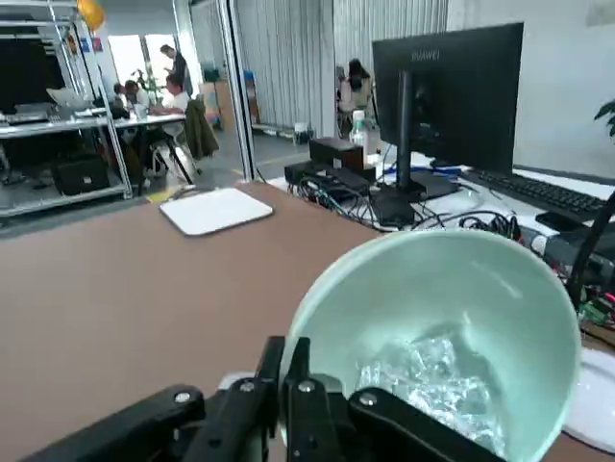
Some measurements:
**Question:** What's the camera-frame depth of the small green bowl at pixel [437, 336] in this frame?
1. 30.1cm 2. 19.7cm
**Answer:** 2. 19.7cm

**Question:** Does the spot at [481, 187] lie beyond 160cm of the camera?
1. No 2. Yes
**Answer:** 1. No

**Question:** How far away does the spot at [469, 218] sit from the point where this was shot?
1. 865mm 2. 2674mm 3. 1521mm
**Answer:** 1. 865mm

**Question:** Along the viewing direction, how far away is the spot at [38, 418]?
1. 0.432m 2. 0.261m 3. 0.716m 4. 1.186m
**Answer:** 1. 0.432m

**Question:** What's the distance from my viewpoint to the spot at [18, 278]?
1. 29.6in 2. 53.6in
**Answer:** 1. 29.6in

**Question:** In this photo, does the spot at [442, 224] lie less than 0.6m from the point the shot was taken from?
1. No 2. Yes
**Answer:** 1. No

